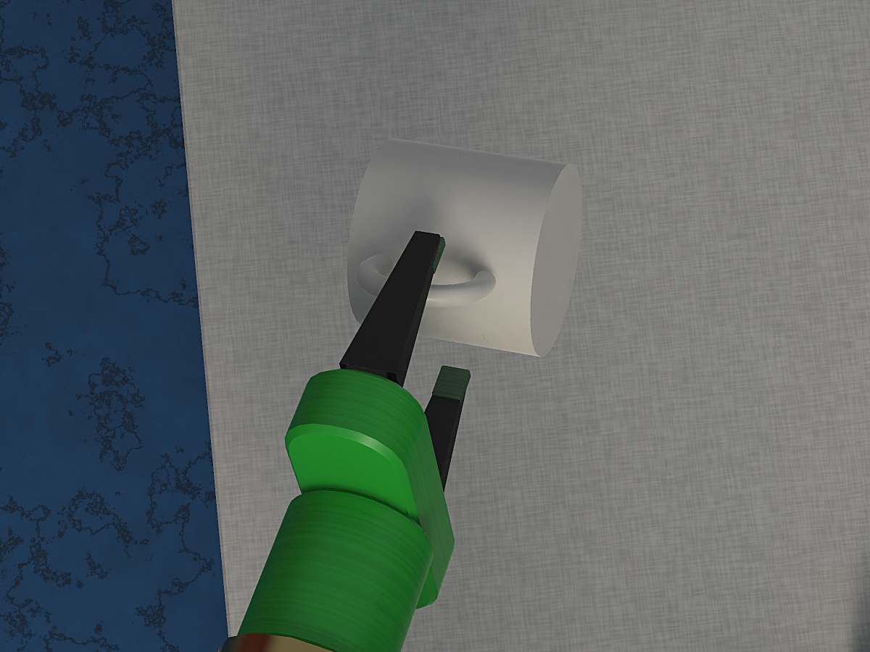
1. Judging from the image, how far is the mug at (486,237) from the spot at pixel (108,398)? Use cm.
120.7 cm
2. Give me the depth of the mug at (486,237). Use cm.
83.0 cm
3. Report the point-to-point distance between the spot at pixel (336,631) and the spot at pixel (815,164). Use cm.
60.6 cm
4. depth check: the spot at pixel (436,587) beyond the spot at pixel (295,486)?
no
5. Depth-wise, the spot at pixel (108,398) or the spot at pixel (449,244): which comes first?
the spot at pixel (449,244)
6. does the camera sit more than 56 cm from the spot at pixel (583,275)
yes
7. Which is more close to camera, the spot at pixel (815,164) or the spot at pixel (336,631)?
the spot at pixel (336,631)
